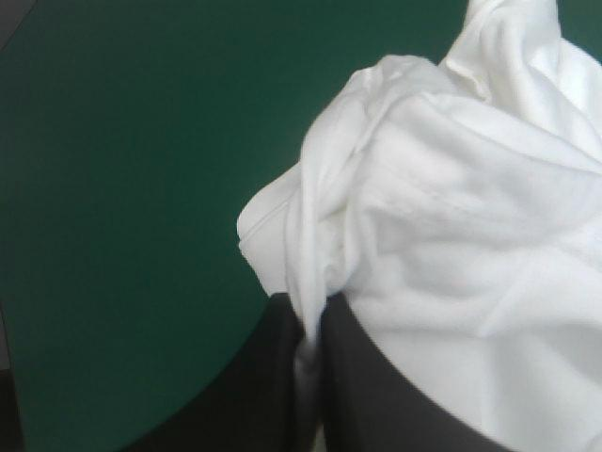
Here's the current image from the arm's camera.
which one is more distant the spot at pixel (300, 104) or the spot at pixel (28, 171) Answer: the spot at pixel (28, 171)
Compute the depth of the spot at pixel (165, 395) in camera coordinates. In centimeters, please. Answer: 27.3 cm
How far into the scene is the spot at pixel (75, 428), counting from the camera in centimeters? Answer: 31.0 cm
